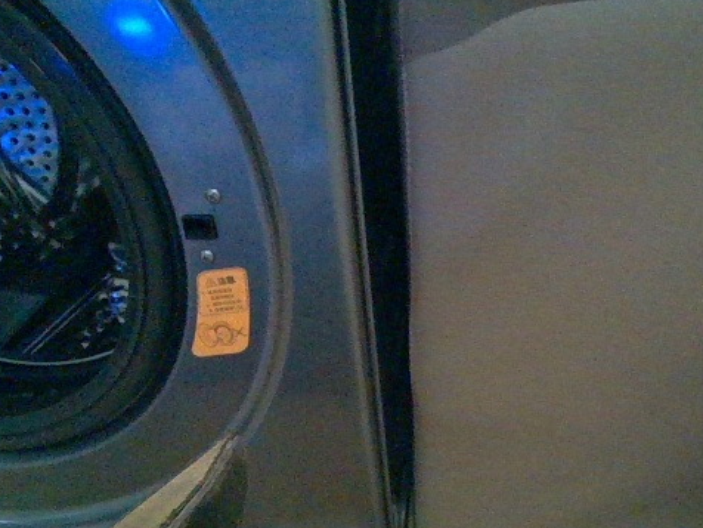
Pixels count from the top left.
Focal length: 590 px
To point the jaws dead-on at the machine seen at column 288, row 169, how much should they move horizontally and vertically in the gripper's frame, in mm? You'd move 81 millimeters to the left and 21 millimeters down.
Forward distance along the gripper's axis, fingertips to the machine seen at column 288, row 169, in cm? I'd say 23 centimeters.
